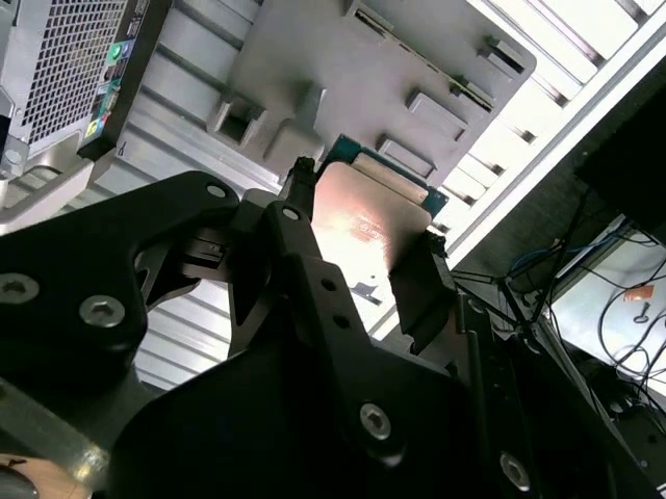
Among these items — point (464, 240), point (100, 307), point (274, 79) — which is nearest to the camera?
point (100, 307)

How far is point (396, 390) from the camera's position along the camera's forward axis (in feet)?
0.228

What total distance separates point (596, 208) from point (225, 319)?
1.304m

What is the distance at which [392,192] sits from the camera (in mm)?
138

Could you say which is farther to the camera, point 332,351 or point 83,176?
point 83,176

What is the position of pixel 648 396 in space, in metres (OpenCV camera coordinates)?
(1.307, 0.614, 1.680)

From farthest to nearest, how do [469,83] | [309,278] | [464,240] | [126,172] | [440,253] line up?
[464,240]
[126,172]
[469,83]
[440,253]
[309,278]

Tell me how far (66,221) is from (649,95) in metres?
1.486

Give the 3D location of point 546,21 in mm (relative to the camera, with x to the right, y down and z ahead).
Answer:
(175, -184, 331)

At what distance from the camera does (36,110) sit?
246 mm

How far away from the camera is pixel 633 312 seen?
140.6 centimetres

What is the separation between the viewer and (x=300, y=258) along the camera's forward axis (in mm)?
89

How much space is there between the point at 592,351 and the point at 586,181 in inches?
26.81

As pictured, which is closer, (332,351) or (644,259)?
(332,351)

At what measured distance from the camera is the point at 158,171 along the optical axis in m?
0.408

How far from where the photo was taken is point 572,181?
1.294 metres

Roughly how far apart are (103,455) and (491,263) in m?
1.550

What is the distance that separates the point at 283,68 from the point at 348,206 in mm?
254

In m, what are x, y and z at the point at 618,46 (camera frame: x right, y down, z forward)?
(0.239, -0.168, 0.339)

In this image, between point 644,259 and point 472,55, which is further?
point 644,259

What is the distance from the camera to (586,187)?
1.305 m

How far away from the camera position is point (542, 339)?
1182mm

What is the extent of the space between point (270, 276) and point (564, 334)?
1641mm
